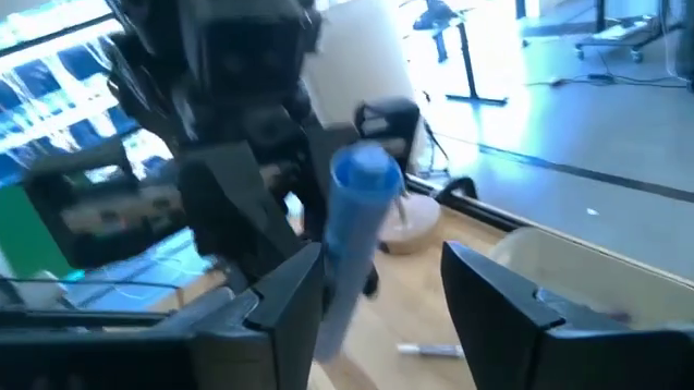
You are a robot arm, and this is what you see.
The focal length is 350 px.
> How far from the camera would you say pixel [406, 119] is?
About 7.9 inches
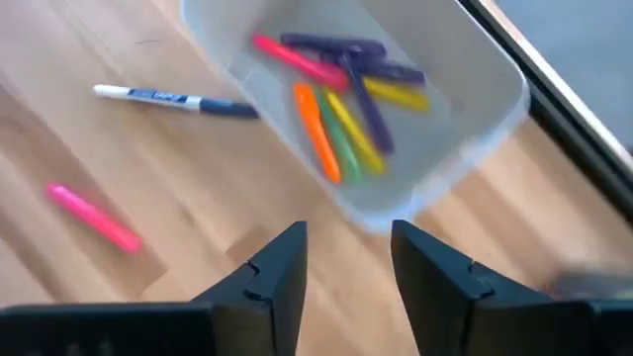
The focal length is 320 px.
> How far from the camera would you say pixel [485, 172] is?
About 10.5 inches
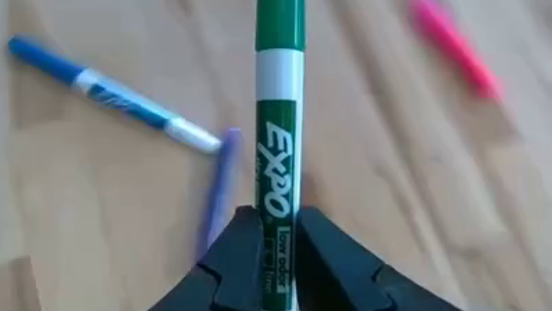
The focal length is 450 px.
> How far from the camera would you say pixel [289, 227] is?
About 3.8 inches
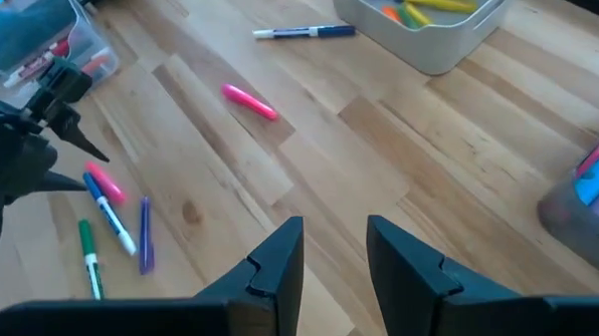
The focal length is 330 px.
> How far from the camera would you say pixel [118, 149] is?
About 16.8 inches
